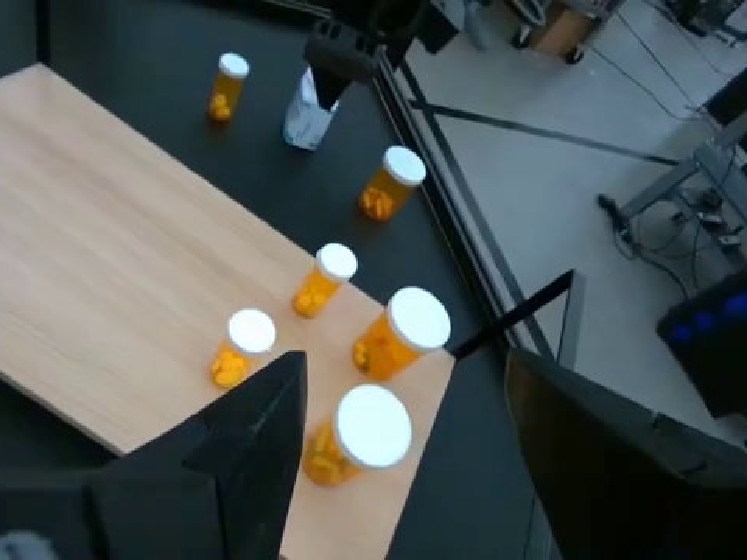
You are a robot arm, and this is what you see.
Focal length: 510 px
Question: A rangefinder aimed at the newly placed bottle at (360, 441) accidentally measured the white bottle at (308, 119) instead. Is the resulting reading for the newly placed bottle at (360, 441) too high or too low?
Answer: Too high.

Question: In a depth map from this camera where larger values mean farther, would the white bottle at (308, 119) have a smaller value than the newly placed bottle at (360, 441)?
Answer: No.

